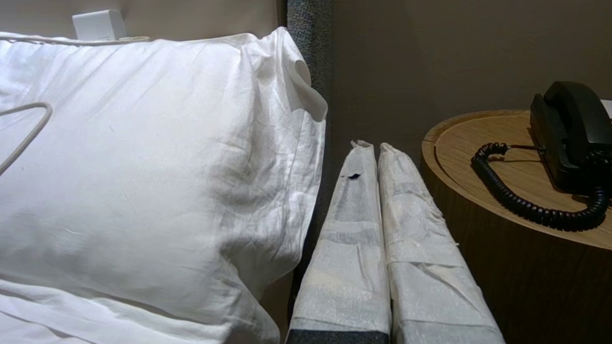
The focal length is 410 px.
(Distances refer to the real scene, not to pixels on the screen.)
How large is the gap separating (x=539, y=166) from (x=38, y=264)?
0.511 meters

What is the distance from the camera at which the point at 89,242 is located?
0.308 meters

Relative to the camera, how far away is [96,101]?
0.428 meters

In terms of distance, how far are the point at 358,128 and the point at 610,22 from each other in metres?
0.478

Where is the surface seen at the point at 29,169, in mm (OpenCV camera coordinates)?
(-229, -2, 354)

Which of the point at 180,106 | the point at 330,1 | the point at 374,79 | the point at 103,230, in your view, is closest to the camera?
the point at 103,230

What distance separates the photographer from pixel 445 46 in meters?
0.719

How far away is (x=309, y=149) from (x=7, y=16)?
0.506 metres

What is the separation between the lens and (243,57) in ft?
1.646

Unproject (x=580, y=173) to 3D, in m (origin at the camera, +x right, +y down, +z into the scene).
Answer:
(0.287, 0.002, 0.399)

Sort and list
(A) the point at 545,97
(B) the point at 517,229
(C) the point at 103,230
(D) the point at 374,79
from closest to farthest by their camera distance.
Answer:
1. (C) the point at 103,230
2. (B) the point at 517,229
3. (A) the point at 545,97
4. (D) the point at 374,79

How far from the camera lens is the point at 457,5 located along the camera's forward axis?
0.686 m

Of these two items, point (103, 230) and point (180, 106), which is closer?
point (103, 230)

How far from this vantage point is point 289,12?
0.526 m

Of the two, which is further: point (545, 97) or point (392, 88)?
point (392, 88)

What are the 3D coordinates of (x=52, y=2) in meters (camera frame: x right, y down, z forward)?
(-0.362, -0.243, 0.611)

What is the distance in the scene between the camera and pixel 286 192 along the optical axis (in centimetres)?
45.0

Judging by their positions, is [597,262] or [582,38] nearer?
[597,262]

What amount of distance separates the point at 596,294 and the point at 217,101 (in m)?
0.407

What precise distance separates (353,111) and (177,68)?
1.307ft

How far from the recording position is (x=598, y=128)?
0.412 m

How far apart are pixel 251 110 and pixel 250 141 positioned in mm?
44

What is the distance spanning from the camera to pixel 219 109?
0.422 metres
